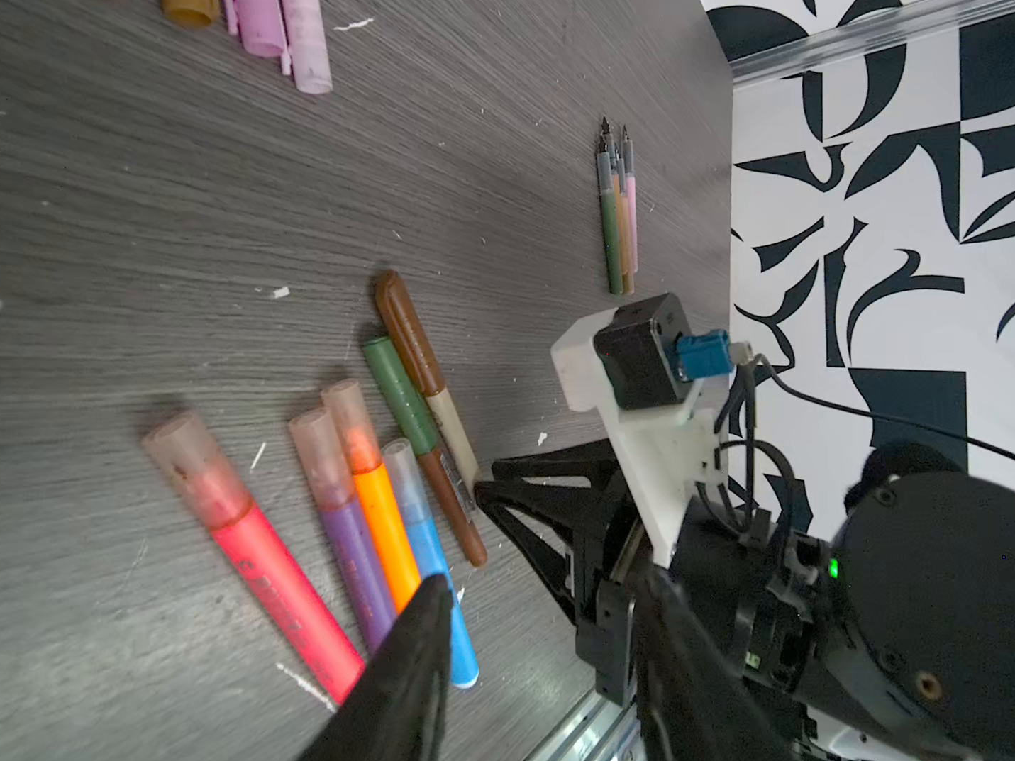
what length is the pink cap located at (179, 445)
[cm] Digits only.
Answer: 3.7
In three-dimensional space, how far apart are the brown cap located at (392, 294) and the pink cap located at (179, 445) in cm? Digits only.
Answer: 9.5
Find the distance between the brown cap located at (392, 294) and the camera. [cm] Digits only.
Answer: 21.4
